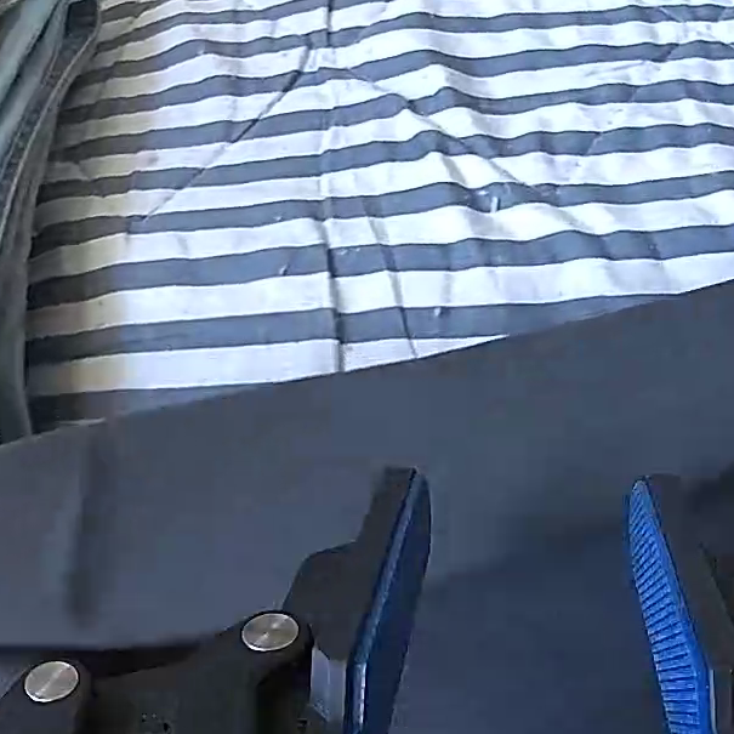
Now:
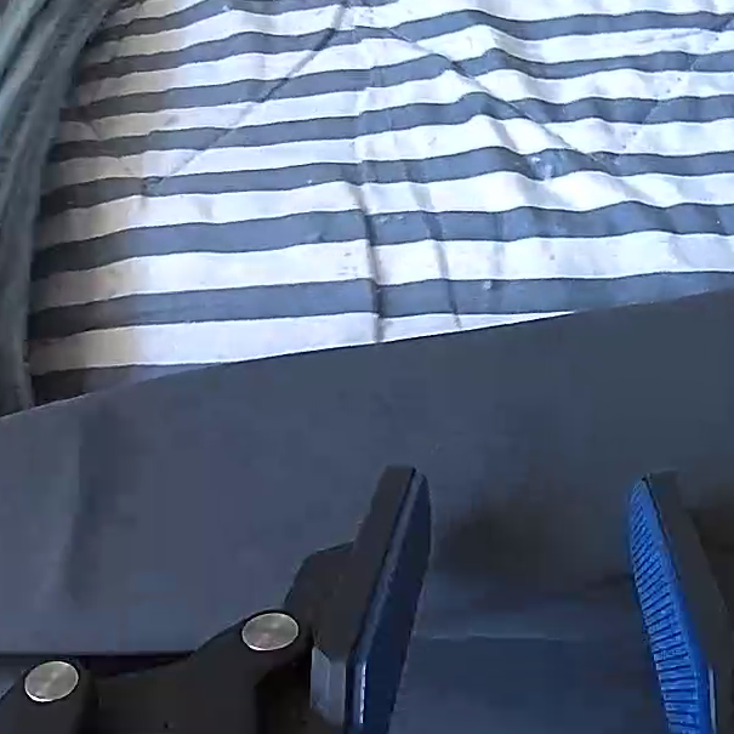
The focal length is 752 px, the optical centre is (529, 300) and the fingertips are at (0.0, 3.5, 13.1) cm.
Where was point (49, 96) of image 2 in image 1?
[38, 140]
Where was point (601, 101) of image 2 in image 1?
[545, 134]
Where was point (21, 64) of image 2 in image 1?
[11, 111]
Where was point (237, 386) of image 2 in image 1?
[236, 406]
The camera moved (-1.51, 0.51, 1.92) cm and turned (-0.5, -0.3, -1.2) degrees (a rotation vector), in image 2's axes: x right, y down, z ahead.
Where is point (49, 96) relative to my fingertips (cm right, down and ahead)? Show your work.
Match in image 1: (38, 140)
Lens distortion: too large to triangulate
Depth ≈ 21.2 cm
Right of the camera ≈ -16.4 cm
Down from the camera ≈ -7.0 cm
Offset = (right, down, depth) - fingertips = (-16.4, -7.0, 21.2) - (0.0, 3.5, 13.1) = (-16.4, -10.5, 8.1) cm
Would the fingertips close on that exact spot? no
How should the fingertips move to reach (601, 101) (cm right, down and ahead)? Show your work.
Match in image 1: (545, 134)
Lens distortion: small
Corrected for the turn = (545, 134) rotated by (0.5, 0.3, 1.2) degrees = (553, 127)
Parallax in x = 553 - 601 = -48 px
Pixels from centre = 553 - 529 = 24 px
Depth = (focal length × move right - pixels from centre × move ahead) / parallax = (752 × (-1.51) - 24 × 1.92) / (-48) = (-1135.52 - 46.08) / (-48) = -1181.6 / (-48) = 24.6 cm
Right of the camera = (x - centre x) × depth / focal length = (601 - 529) × 24.6 / 752 = 2.4 cm
Down from the camera = (y - centre y) × depth / focal length = (101 - 300) × 24.6 / 752 = -6.5 cm
Offset = (right, down, depth) - fingertips = (2.4, -6.5, 24.6) - (0.0, 3.5, 13.1) = (2.4, -10.0, 11.5) cm
Would the fingertips close on that exact spot? no
